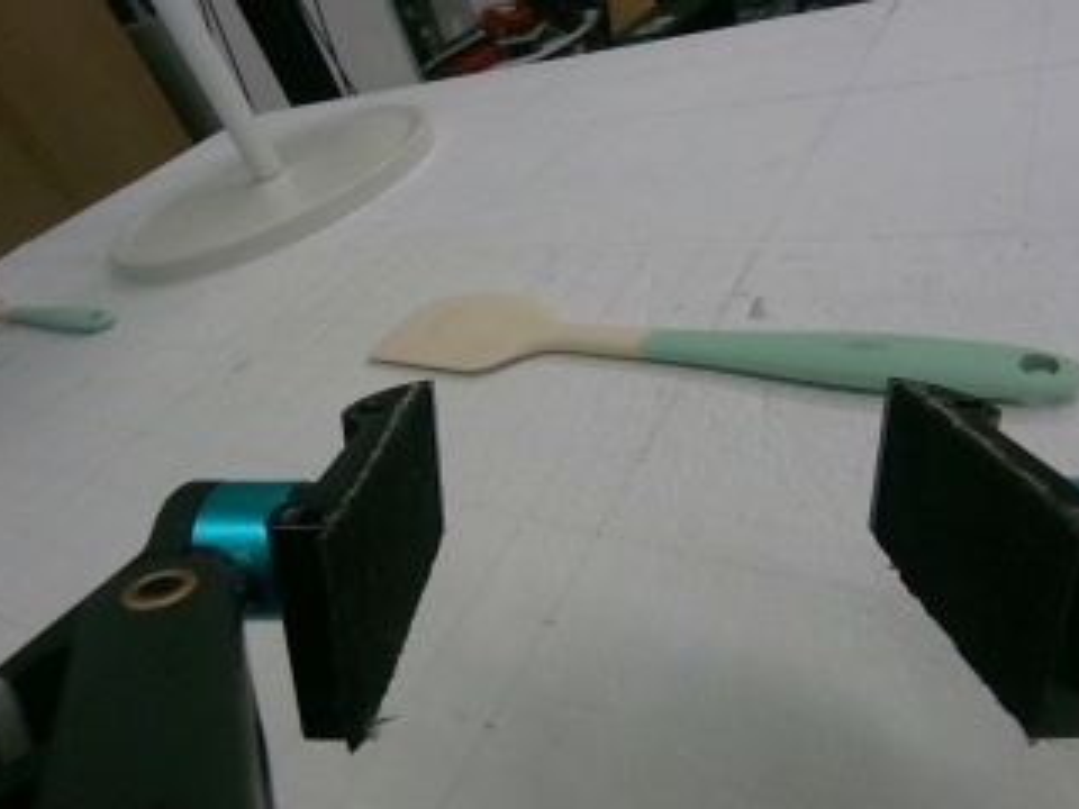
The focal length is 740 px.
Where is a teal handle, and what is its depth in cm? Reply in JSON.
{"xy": [993, 372], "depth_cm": 16.0}
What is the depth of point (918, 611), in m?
0.131
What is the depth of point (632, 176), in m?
0.315
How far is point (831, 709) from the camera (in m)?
0.122
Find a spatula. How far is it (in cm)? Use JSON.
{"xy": [470, 332], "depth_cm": 25.0}
